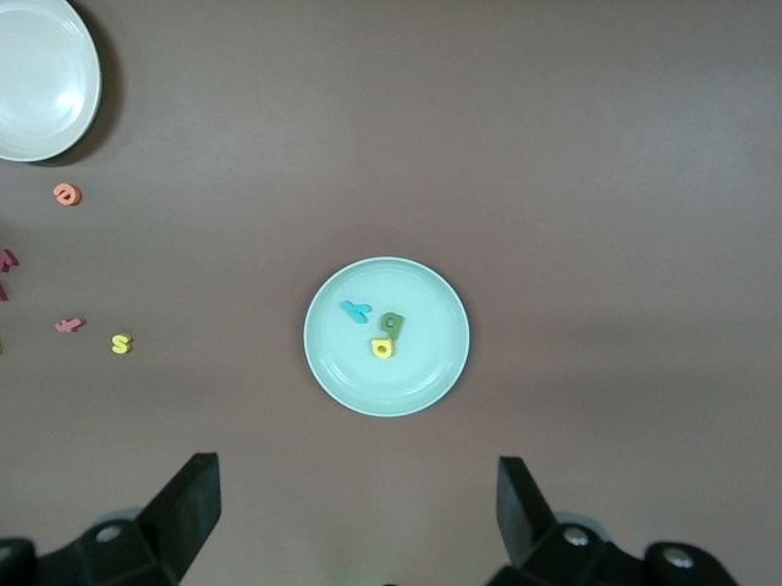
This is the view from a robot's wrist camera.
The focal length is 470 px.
how much do we shift the wrist sideways to center the fingers on the green plate at pixel column 428, row 368
A: right: 6 cm
B: left: 6 cm
Answer: A: right: 6 cm
Would a 55 cm advance of the TCP along its approach vector fall short of the green plate at pixel column 428, row 368?
A: No
B: Yes
Answer: A: No
